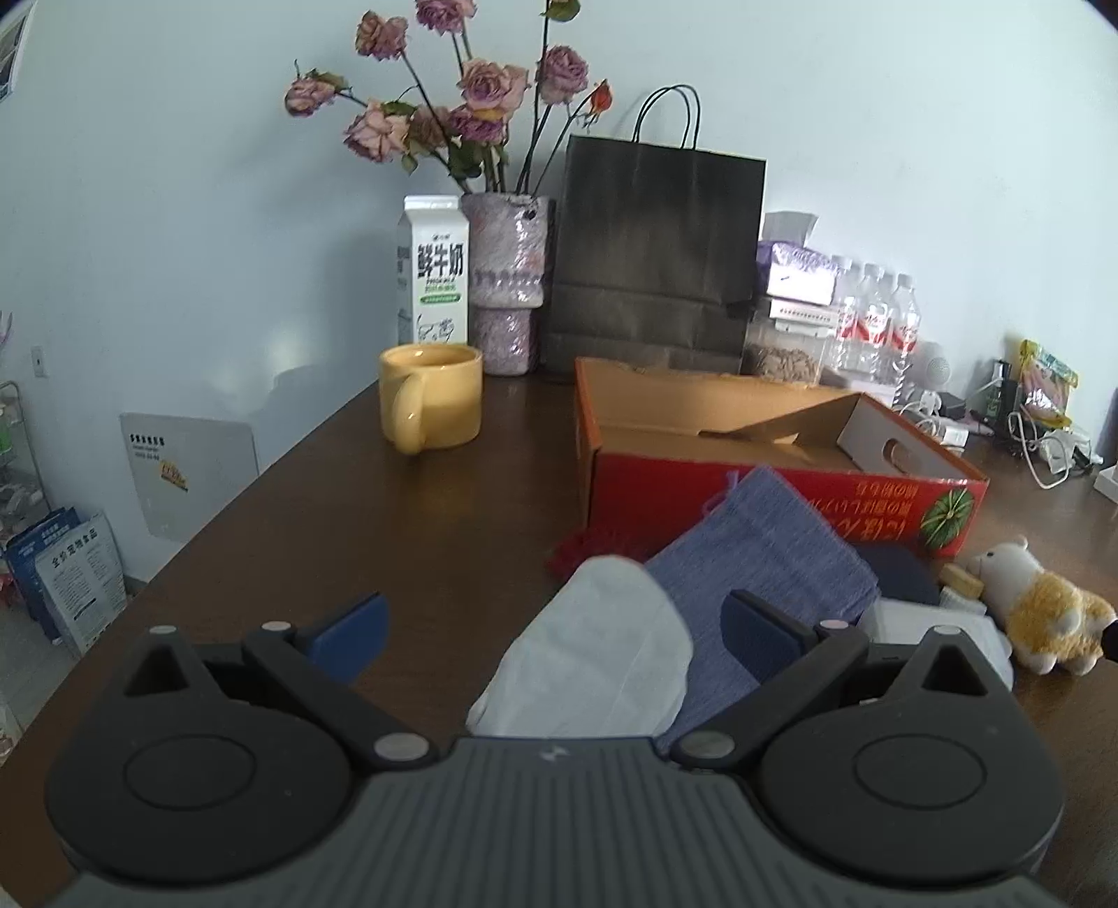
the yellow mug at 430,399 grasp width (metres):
0.09
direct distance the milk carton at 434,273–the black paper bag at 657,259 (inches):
11
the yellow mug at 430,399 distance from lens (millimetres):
430
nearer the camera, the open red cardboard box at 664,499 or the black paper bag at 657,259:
open red cardboard box
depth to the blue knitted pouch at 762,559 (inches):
9
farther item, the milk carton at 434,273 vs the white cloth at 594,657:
milk carton
